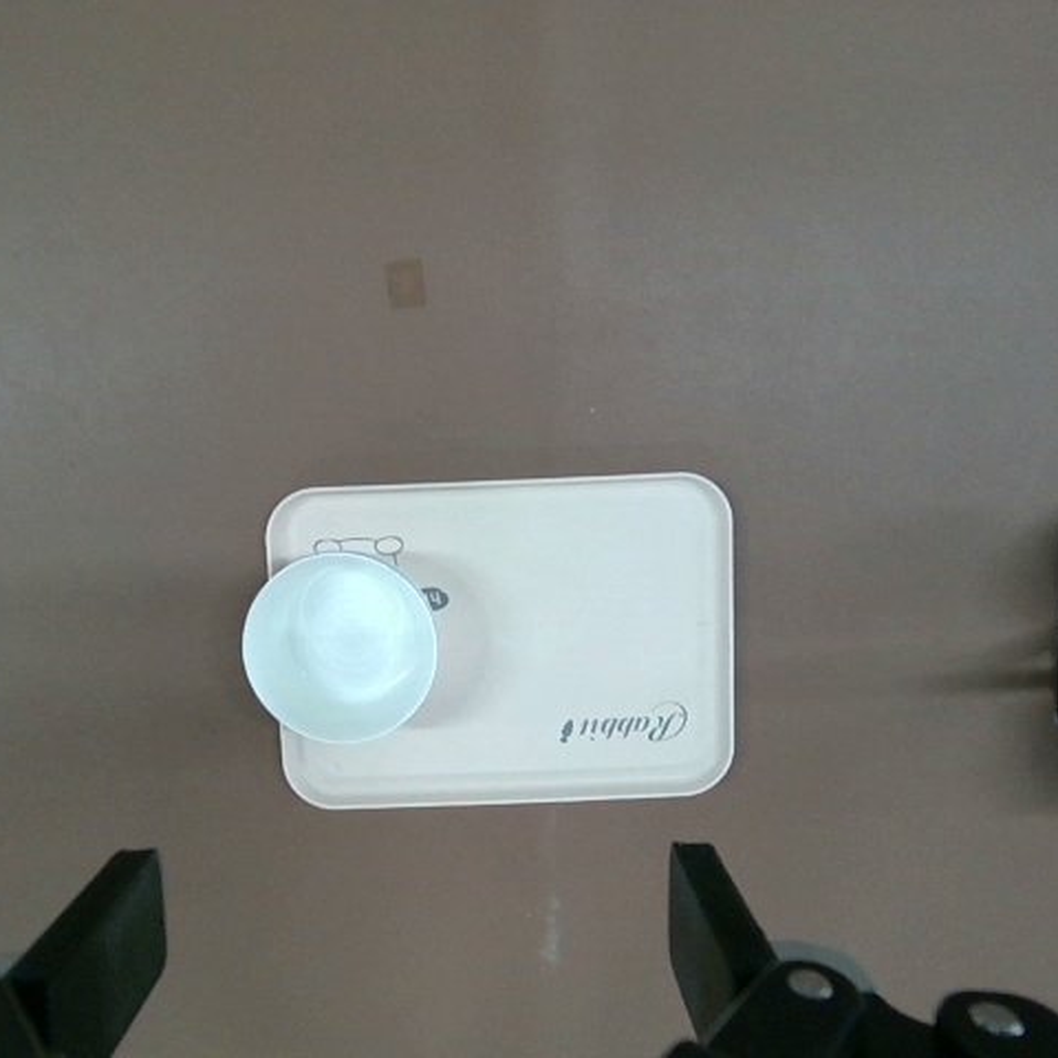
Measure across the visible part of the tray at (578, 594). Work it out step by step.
Actual size ≈ 22.1 cm
Opposite edges: (496, 480), (510, 802)
Apparent size = √((510 - 496)² + (802 - 480)²) = 322 px
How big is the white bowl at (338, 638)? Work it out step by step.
Actual size ≈ 11.8 cm
Opposite edges: (243, 648), (435, 648)
Apparent size = 435 - 243 = 192 px
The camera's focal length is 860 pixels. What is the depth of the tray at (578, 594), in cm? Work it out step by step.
Distance from the camera = focal length × actual size / apparent size = 860 × 22.1 / 322 = 59.0 cm
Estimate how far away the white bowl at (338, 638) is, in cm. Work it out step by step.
Distance from the camera = focal length × actual size / apparent size = 860 × 11.8 / 192 = 52.9 cm
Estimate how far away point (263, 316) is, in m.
0.554
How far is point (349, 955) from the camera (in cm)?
60.6
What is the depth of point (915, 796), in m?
0.587
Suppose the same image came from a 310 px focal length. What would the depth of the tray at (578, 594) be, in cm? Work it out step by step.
Distance from the camera = focal length × actual size / apparent size = 310 × 22.1 / 322 = 21.3 cm
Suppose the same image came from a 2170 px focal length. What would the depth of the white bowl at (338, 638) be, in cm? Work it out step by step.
Distance from the camera = focal length × actual size / apparent size = 2170 × 11.8 / 192 = 133.4 cm
